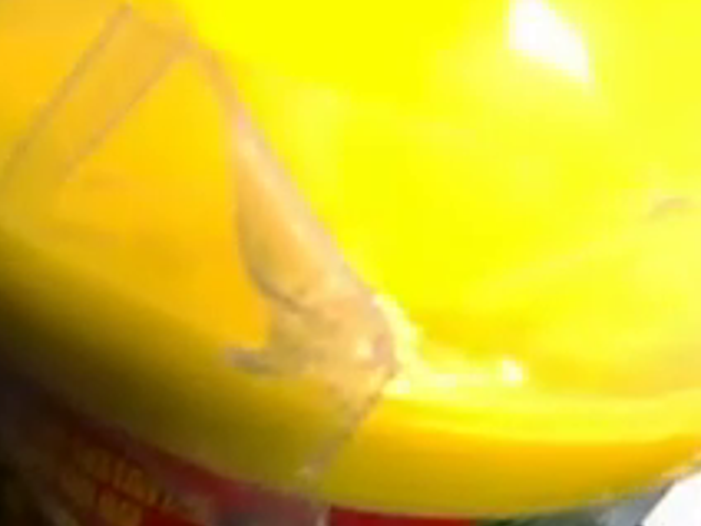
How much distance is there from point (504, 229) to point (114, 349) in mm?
20

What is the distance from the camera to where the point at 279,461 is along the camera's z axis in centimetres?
5.3

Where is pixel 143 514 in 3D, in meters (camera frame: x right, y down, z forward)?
(-0.012, 0.014, 0.059)

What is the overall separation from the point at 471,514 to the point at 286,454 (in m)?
0.01

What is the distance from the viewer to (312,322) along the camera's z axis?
51 millimetres

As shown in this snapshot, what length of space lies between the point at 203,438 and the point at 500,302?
0.02m

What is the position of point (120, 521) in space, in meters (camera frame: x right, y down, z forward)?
(-0.013, 0.015, 0.060)

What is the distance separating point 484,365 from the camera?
5.3 cm

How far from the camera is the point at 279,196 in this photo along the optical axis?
5.3 centimetres

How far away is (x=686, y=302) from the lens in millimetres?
58

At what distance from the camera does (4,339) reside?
0.05m

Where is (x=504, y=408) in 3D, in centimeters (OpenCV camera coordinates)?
(0.7, 0.7, 5.3)

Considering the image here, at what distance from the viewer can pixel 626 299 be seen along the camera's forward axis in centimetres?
5.6

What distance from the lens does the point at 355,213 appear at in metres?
0.05

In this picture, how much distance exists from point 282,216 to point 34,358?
0.048 ft

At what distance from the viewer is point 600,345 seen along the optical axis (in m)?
0.06
